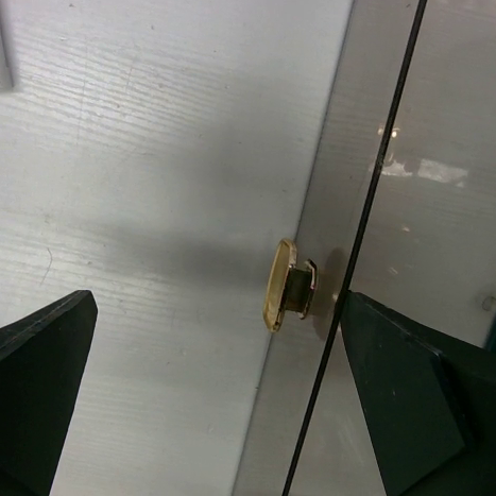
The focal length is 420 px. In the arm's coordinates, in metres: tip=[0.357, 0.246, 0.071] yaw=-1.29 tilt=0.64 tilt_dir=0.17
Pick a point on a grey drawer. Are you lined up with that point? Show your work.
Grey drawer: at (390, 178)
Spot straight below the gripper: (207, 255)
Gap right in the image ≈ 0.093 m
Gap up in the image ≈ 0.037 m
Image right, in the arm's axes = (cos(yaw), sin(yaw)) = (cos(-1.29), sin(-1.29)) = (0.277, -0.961)
Image up, in the arm's axes = (-sin(yaw), cos(yaw)) = (0.961, 0.277)
Move = gap right · image right + gap up · image up = 0.093 · (0.277, -0.961) + 0.037 · (0.961, 0.277) = (0.061, -0.079) m
New position = tip + move = (0.357, 0.246) + (0.061, -0.079) = (0.418, 0.167) m
Distance to move = √(0.061² + (-0.079)²) = 0.100 m
Lined up (within 0.02 m)? 0.100 ≥ 0.02, so no
